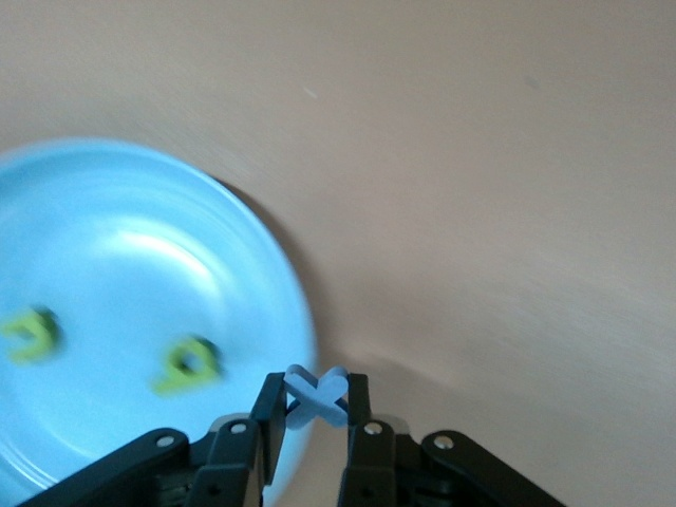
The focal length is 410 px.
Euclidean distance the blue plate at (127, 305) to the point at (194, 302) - 3.5 centimetres
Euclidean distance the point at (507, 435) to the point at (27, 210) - 26.3 centimetres
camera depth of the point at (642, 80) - 20.0 centimetres
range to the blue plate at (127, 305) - 20.4 centimetres
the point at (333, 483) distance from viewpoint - 21.0 centimetres
